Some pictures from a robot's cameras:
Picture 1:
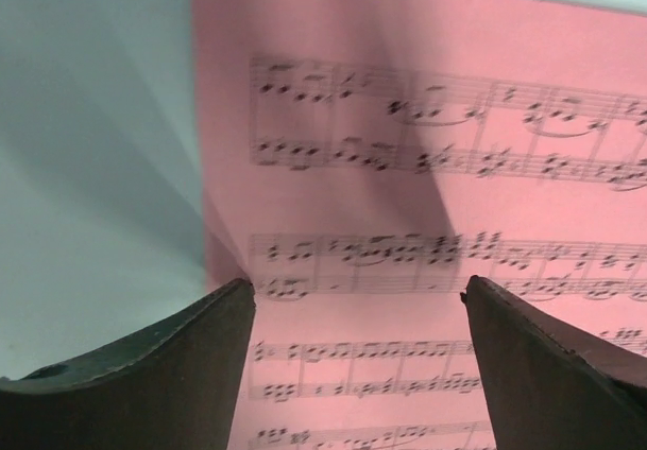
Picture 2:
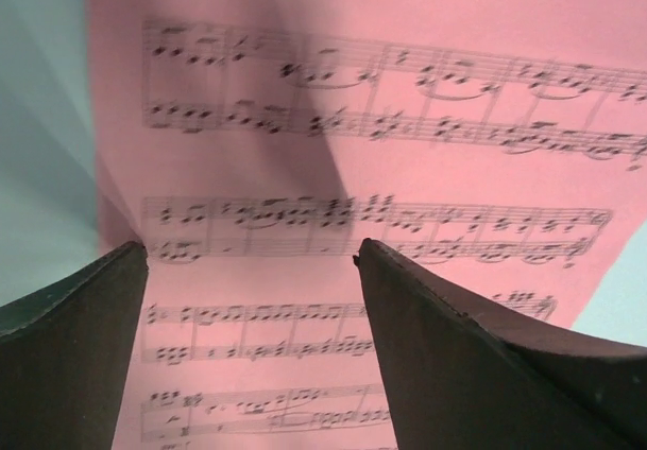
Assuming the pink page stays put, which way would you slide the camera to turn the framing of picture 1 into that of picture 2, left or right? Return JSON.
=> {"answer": "right"}
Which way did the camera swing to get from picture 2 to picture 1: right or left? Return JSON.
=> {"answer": "left"}
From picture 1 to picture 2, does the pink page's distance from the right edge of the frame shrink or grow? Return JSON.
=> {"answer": "grow"}
